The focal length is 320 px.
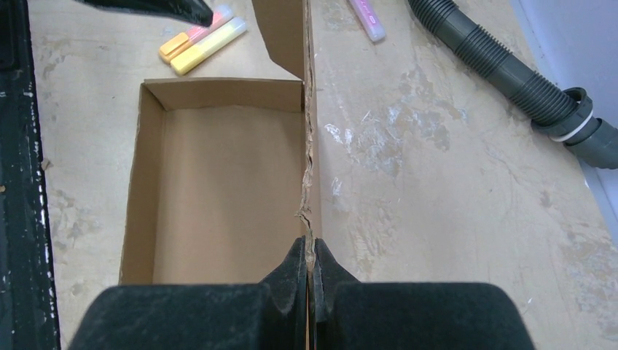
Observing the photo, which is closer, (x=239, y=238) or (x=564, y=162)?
(x=239, y=238)

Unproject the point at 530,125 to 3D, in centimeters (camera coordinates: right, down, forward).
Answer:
(31.0, -7.7, 45.0)

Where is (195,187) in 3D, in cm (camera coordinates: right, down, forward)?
(-15.0, 0.9, 39.6)

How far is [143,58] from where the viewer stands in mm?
436

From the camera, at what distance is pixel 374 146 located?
1.407 feet

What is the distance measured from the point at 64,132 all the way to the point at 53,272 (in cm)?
17.6

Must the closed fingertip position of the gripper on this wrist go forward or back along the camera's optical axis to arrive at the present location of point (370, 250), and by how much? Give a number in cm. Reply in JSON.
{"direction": "forward", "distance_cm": 25.2}

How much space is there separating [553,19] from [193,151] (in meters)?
0.555

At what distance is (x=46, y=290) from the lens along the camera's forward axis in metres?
0.367

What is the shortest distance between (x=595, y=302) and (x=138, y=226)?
1.867ft

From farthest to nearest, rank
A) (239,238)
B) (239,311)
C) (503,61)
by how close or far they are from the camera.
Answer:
(503,61)
(239,238)
(239,311)

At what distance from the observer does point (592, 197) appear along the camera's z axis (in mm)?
433

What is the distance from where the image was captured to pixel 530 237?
416 mm

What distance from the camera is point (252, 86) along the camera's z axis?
371mm

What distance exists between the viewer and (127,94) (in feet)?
1.391

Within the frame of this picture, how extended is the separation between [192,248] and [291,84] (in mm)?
226

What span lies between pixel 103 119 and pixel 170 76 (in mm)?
104

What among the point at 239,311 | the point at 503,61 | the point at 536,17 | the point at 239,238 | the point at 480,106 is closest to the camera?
the point at 239,311

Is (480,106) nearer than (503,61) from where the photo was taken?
No

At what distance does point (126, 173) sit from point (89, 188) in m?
0.048

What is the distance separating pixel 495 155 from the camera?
1.434 feet

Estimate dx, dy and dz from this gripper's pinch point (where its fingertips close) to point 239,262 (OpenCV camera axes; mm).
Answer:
(-90, 74, 235)

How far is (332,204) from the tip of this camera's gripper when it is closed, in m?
0.263

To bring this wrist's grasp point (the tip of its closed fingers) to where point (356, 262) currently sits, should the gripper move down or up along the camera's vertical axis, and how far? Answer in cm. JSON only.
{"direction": "down", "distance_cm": 7.8}

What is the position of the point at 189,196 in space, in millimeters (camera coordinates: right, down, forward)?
(-157, 21, 393)

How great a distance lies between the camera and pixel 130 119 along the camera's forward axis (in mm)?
417

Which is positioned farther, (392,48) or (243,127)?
(392,48)
